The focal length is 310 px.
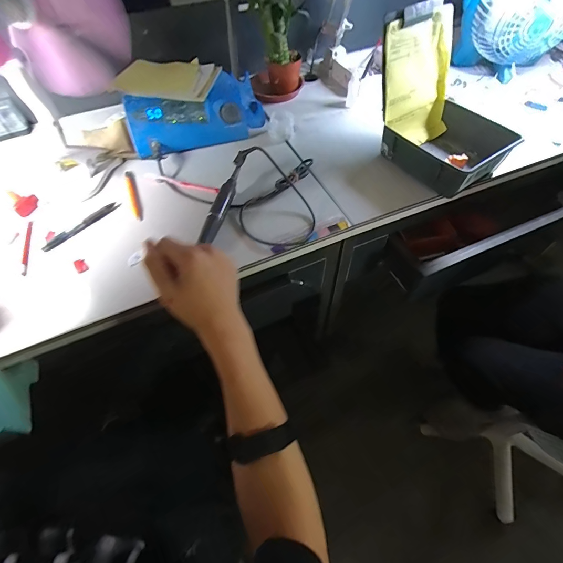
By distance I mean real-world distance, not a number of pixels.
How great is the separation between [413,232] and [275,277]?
11.50 inches

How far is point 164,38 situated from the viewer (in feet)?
1.883

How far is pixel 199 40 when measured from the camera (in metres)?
0.648

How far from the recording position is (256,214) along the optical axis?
0.500 metres

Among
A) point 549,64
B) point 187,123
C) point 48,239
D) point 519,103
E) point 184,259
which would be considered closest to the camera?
point 184,259

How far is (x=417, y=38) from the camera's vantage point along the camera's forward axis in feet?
1.614

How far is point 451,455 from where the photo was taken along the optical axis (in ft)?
3.123

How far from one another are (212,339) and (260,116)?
46.9 cm

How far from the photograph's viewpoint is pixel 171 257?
315 mm

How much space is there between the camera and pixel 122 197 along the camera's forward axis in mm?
529

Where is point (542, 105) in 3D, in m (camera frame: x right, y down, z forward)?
(0.547, -0.368, 0.650)

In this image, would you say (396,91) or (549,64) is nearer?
(396,91)

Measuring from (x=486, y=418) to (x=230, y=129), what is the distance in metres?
1.036

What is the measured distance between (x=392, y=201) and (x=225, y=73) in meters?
0.410

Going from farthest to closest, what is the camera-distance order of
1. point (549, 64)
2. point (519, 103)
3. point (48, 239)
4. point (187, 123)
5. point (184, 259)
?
1. point (549, 64)
2. point (519, 103)
3. point (187, 123)
4. point (48, 239)
5. point (184, 259)

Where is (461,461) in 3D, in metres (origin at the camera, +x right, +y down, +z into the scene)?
(0.544, 0.544, 0.940)

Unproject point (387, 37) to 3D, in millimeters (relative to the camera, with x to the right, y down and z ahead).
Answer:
(156, -361, 458)

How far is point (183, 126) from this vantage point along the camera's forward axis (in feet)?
1.815

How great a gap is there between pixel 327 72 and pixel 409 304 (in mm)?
633

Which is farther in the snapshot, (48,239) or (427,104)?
(427,104)

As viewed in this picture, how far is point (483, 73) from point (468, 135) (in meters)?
0.307

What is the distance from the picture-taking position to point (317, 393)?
0.986m

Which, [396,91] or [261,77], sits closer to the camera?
[396,91]
